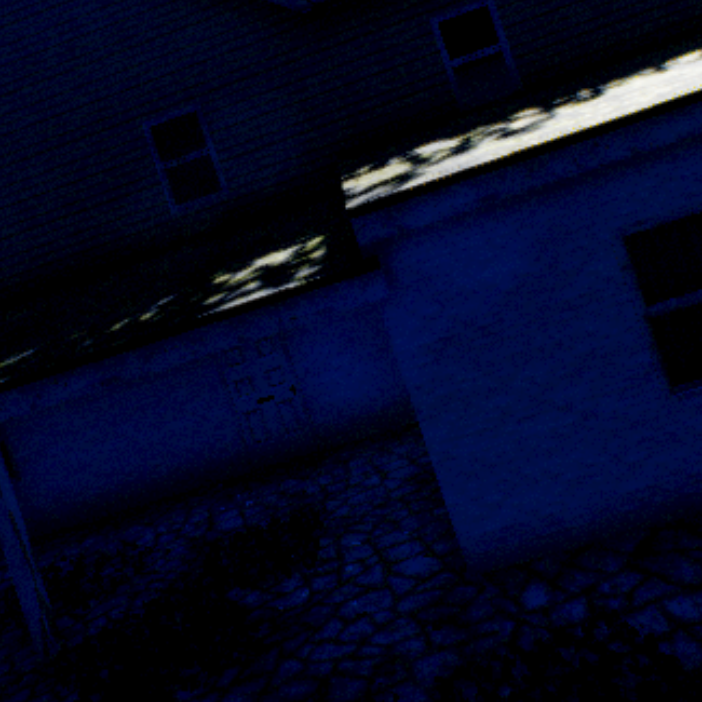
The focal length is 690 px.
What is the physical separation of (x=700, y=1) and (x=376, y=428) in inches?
330

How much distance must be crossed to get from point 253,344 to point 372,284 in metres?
5.64

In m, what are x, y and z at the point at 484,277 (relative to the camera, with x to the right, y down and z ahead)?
(1.17, -0.68, 6.22)

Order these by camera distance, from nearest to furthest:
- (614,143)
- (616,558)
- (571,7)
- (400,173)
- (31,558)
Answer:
(614,143) < (616,558) < (400,173) < (31,558) < (571,7)

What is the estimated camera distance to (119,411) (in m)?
11.8

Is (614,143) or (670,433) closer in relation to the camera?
(614,143)

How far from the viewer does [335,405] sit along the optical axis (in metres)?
11.6

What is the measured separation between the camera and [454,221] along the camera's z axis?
6131mm

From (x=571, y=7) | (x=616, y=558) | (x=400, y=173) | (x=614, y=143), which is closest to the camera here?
(x=614, y=143)

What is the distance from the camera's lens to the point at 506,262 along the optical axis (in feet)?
20.3

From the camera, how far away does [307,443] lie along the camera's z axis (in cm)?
1180

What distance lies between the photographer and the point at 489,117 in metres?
8.72

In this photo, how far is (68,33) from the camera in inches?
417

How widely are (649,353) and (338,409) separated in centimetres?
610

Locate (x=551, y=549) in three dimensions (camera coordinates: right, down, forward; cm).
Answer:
(174, 168, 666)

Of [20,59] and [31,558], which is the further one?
[20,59]

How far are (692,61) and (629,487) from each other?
4.55m

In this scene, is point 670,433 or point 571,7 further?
point 571,7

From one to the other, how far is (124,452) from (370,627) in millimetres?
6774

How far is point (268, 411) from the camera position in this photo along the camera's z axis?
11720mm

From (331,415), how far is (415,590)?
5078mm

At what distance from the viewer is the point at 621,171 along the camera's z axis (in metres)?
6.01

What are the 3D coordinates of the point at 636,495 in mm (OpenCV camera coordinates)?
(2449, 1190, 6539)
